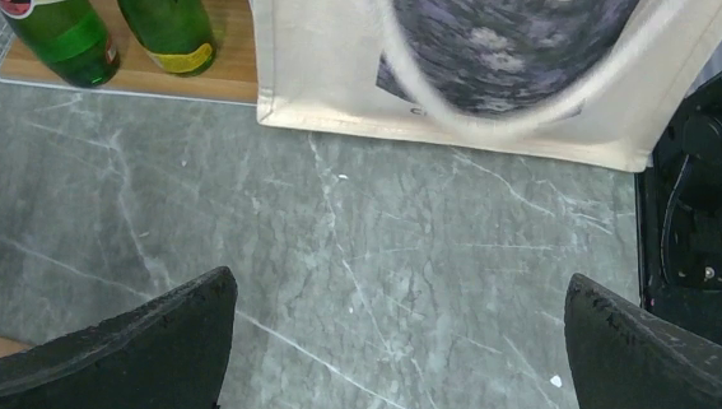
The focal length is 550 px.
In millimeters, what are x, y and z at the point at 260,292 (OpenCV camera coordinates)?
(-86, 77, 489)

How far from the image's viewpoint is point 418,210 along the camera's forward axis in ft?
1.672

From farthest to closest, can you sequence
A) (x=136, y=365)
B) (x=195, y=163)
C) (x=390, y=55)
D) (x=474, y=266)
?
1. (x=195, y=163)
2. (x=474, y=266)
3. (x=390, y=55)
4. (x=136, y=365)

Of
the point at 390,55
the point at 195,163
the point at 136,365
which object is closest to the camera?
the point at 136,365

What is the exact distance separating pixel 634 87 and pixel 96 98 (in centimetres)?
51.5

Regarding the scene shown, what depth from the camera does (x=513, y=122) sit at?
45.1cm

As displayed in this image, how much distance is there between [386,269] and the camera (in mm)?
488

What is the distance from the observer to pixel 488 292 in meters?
0.472

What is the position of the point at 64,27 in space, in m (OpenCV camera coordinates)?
(-0.257, -0.154, 0.512)

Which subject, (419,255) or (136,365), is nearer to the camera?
(136,365)

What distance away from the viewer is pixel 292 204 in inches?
20.54

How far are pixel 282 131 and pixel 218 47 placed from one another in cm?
11.6

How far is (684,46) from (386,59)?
8.98 inches

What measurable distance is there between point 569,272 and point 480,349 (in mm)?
108

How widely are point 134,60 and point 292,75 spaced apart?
0.669 feet

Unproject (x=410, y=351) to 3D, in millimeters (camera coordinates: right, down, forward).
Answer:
(43, 123, 457)

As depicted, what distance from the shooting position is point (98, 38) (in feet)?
1.800

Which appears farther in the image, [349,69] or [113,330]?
[349,69]

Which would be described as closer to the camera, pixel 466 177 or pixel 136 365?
pixel 136 365

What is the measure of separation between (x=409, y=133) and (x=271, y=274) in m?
0.182

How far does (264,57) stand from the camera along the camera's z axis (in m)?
0.466

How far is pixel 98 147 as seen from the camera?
0.563m

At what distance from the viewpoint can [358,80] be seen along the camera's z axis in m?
0.474
